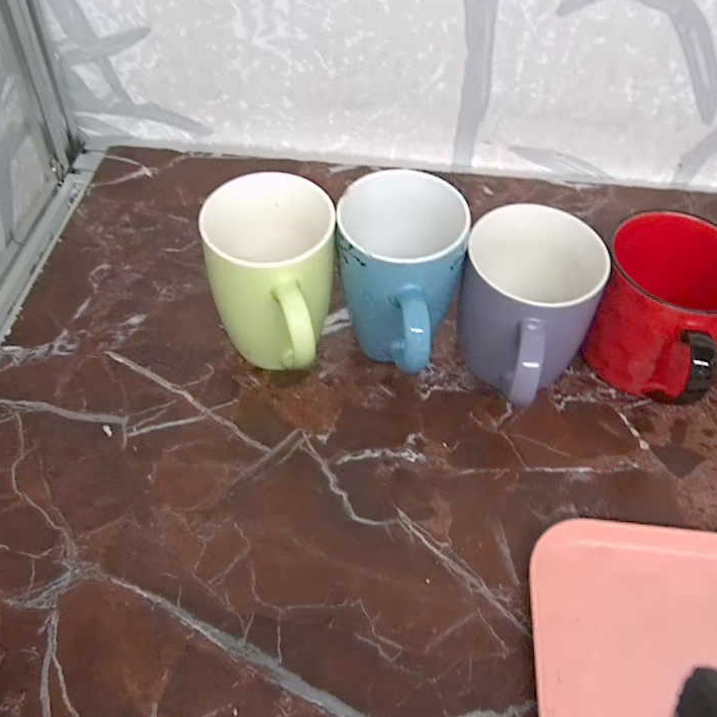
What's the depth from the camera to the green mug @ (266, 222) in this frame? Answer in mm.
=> Looks like 450 millimeters.
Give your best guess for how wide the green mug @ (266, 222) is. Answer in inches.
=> I'd say 2.9 inches.
